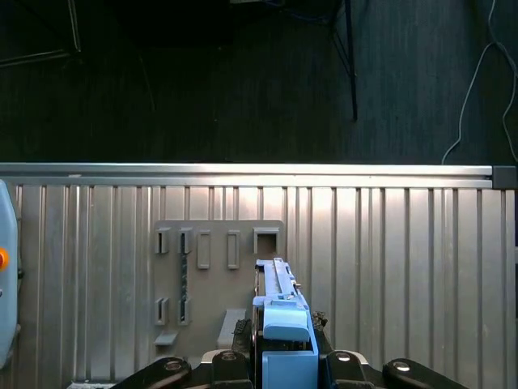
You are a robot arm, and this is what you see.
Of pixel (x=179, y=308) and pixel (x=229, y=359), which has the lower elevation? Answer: Pixel (x=179, y=308)
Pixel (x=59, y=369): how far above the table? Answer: ~0.0 centimetres
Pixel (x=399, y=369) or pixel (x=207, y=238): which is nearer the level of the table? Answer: Pixel (x=207, y=238)
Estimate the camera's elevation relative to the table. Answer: ~52.0 centimetres
